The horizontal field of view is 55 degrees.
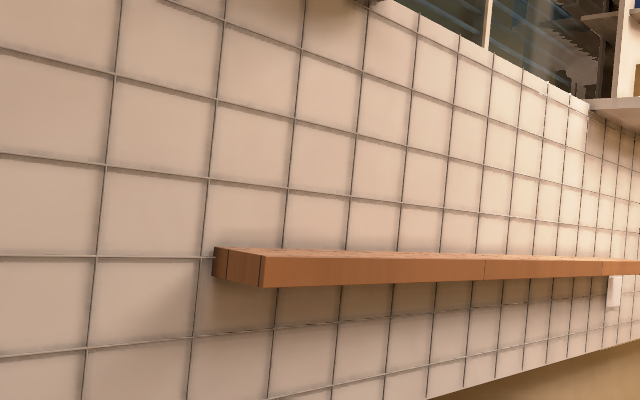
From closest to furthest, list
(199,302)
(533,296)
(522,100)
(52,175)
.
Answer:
1. (52,175)
2. (199,302)
3. (522,100)
4. (533,296)

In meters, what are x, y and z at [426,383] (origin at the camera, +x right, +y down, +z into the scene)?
(0.266, 0.457, 1.526)

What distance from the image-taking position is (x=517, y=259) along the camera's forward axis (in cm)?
157.4

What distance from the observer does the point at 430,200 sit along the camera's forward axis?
4.888 feet

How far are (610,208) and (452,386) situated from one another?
1.230 metres

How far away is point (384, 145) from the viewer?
134.5 cm

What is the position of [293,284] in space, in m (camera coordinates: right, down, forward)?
(-0.043, 0.136, 0.982)

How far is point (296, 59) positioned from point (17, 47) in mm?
498

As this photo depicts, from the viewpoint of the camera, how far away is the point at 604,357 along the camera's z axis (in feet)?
9.624

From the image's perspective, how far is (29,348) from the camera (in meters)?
0.813

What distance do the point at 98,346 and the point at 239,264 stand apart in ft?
0.783

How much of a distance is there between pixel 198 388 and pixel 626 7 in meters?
1.987

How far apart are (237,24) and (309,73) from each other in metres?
0.191

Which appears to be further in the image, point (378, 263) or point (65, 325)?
point (378, 263)

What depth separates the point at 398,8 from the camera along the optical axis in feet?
4.436

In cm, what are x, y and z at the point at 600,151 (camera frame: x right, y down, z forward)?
(105.9, -18.3, 231.1)

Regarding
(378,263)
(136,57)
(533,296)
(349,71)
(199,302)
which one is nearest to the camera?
(136,57)

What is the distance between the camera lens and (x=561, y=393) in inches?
101.05

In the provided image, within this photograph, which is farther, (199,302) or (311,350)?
(311,350)

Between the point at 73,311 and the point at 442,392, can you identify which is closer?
the point at 73,311

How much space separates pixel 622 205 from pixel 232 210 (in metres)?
2.043

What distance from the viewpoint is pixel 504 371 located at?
183.5 centimetres

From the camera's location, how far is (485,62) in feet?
5.394
